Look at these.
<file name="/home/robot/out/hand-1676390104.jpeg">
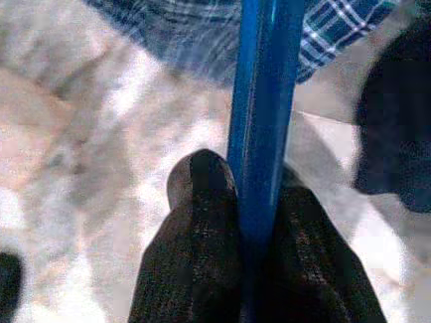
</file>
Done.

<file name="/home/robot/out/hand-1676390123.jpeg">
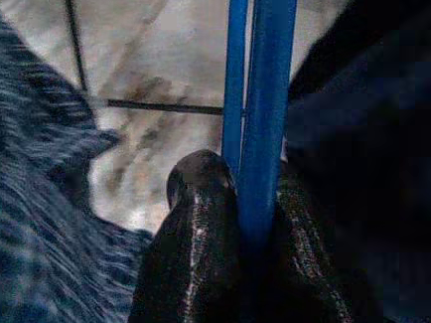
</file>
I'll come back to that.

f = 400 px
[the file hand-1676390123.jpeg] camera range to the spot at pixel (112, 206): 82 cm
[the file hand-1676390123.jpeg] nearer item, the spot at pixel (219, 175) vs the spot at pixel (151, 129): the spot at pixel (219, 175)
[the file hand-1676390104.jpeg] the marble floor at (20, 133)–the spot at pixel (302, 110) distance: 56 cm
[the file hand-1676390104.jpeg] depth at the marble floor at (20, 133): 77 cm
